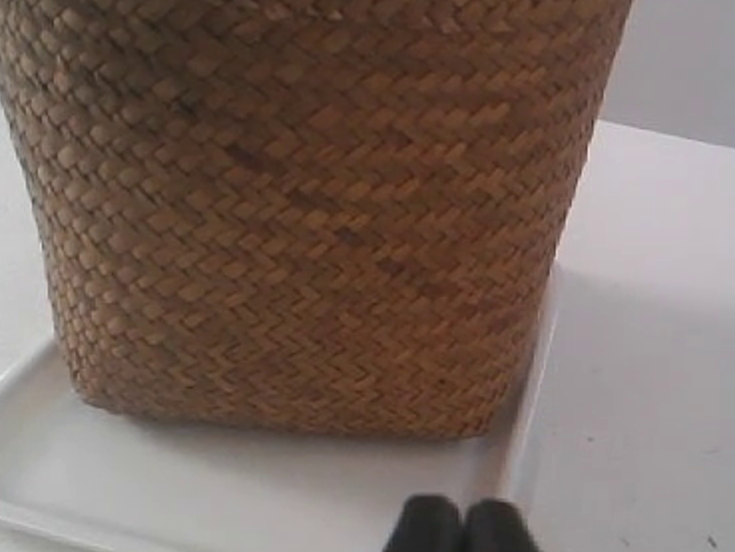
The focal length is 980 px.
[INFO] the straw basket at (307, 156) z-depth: 0.29m
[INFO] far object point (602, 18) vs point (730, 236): point (730, 236)
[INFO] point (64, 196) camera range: 0.33m
